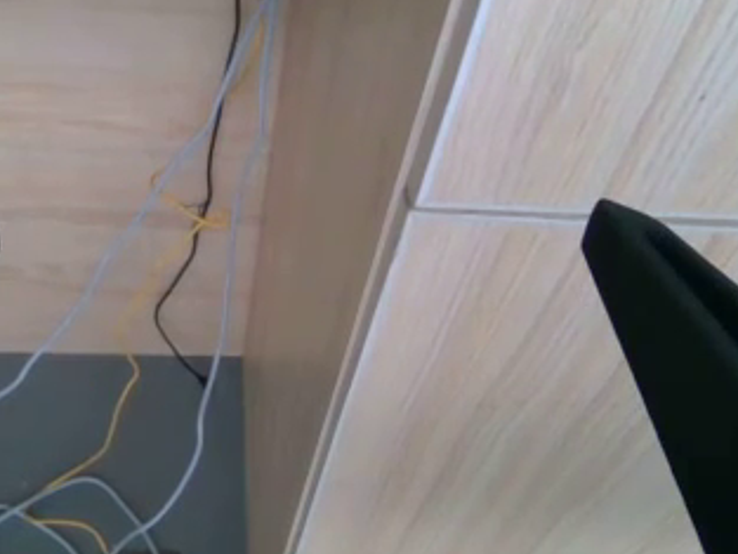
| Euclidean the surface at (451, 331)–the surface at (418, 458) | 14.4 cm |
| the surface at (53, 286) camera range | 109.3 cm |
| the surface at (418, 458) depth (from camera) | 61.2 cm |
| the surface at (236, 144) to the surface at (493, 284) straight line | 53.2 cm |
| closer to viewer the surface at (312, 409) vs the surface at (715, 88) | the surface at (715, 88) |
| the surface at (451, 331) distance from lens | 51.2 cm |
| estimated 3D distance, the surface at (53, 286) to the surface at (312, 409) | 63.4 cm |
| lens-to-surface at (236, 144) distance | 93.2 cm |
